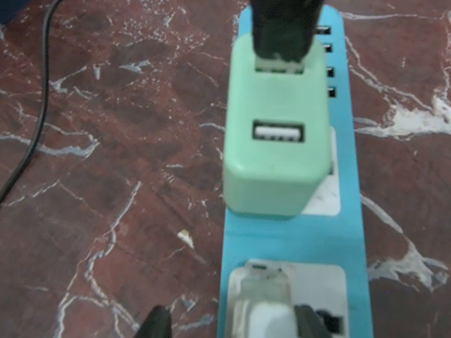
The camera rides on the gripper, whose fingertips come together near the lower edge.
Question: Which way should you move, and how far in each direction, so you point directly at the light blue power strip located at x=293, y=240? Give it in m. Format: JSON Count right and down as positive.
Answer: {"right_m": 0.021, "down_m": -0.011}

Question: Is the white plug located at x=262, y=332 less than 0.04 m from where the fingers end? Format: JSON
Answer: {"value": true}

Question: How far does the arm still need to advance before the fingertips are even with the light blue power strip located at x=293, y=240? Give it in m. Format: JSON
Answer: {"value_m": 0.020}

